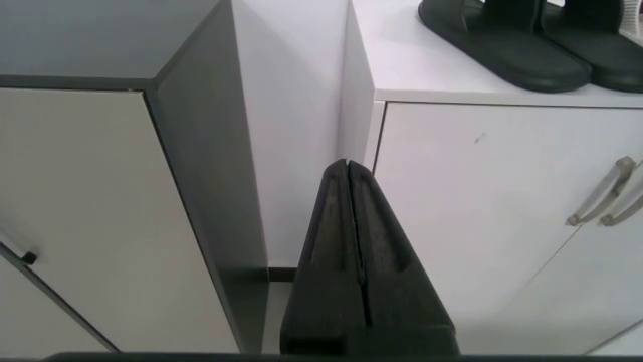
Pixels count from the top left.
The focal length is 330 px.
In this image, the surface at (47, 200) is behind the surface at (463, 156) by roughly 1.7 inches.
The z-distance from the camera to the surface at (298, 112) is 20.6 inches.
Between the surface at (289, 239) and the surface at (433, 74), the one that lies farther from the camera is the surface at (289, 239).
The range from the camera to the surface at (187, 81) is 11.2 inches.
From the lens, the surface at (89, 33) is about 11.1 inches away.
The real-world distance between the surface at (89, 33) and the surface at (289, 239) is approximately 21.4 inches.
